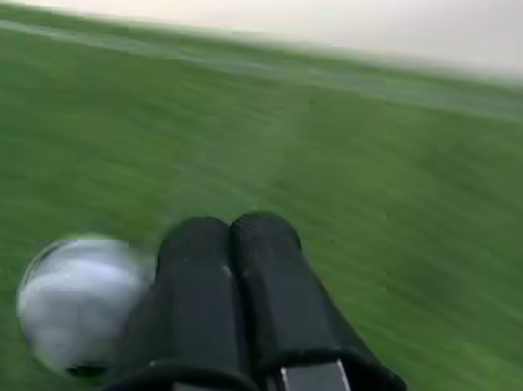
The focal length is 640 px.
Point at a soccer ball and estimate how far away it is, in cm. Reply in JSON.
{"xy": [81, 287], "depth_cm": 9.4}
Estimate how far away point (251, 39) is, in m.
0.193
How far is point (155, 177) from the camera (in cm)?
15.0
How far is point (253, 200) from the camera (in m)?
0.141
